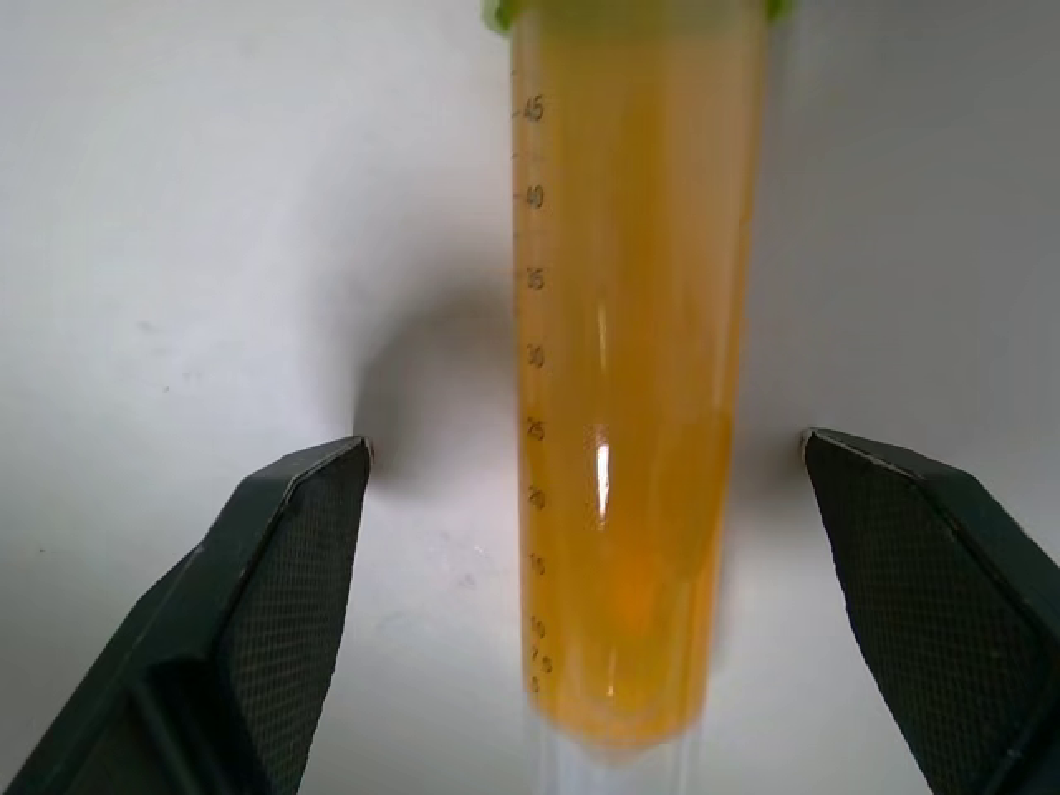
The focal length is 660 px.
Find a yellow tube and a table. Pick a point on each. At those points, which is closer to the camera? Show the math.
Yellow tube: at (626, 381), depth: about 7.9 cm
Table: at (199, 214), depth: about 9.9 cm
Compare the depths: 7.9 < 9.9
Closer to the camera: yellow tube
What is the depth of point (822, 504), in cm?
9.3
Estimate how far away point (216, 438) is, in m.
0.110
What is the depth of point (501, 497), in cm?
11.3
